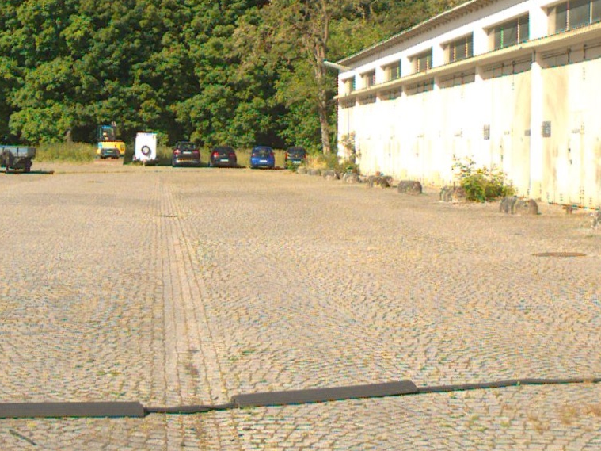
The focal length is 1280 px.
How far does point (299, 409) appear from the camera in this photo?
7.62 meters

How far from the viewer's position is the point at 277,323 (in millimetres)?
11178

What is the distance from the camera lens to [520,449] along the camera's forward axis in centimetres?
673

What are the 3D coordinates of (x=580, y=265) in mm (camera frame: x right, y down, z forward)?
(3386, 459, 15880)

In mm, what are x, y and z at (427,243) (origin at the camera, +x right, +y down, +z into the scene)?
(1915, 253, 19736)

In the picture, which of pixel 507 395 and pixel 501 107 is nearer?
pixel 507 395

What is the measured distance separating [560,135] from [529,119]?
100 inches

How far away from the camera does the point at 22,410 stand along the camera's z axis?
7.21 m

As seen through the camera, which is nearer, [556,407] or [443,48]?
[556,407]

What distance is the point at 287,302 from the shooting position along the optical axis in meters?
12.7

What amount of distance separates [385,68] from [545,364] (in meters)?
48.7

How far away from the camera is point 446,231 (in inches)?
884

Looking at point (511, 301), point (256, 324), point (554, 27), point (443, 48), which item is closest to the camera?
point (256, 324)

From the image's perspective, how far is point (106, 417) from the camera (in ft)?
24.1

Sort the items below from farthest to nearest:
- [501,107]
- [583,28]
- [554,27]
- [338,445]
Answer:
[501,107]
[554,27]
[583,28]
[338,445]

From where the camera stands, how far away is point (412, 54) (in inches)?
1967

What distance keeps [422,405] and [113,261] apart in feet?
31.0

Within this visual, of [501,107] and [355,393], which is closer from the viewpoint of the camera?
[355,393]

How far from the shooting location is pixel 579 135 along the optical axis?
101 feet

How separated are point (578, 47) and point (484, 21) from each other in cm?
806

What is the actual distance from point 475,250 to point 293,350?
878 cm

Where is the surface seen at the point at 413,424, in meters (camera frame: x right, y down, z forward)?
(0.62, 1.05, 7.25)

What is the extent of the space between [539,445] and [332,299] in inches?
242
